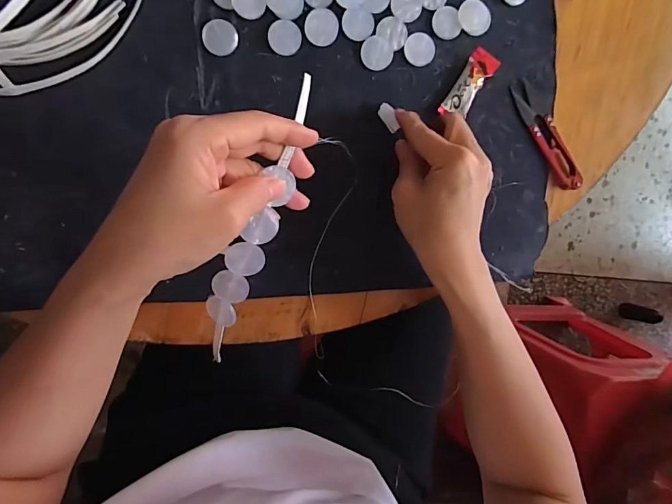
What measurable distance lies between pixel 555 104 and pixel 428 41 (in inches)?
5.07

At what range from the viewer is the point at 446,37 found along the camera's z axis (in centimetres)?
33.8

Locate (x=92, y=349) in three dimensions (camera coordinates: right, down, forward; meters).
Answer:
(-0.139, 0.056, 0.235)

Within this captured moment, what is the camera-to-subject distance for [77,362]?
0.236 metres

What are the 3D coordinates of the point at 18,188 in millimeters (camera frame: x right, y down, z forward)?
(-228, -46, 294)

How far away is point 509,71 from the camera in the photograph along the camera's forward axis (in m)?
0.348

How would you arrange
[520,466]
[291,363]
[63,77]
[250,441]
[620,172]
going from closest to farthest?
[63,77], [520,466], [250,441], [291,363], [620,172]

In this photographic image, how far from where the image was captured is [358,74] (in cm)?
32.8

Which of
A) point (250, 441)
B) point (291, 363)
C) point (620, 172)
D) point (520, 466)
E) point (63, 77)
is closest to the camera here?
point (63, 77)

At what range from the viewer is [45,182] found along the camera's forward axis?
0.298 metres

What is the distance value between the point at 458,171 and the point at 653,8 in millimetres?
291

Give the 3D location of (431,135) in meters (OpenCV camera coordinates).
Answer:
(0.067, -0.081, 0.286)

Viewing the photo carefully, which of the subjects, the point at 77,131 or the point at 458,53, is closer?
the point at 77,131

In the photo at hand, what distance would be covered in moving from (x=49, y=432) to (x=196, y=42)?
288mm

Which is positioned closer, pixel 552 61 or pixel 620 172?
pixel 552 61

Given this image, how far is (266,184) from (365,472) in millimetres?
319

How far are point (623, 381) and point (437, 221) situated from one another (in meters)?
0.594

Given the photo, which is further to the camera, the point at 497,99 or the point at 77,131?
the point at 497,99

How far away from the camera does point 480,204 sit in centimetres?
29.4

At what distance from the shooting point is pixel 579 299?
3.852 ft

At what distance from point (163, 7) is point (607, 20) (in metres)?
0.376

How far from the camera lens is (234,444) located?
35.0 cm

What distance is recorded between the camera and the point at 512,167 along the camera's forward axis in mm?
355
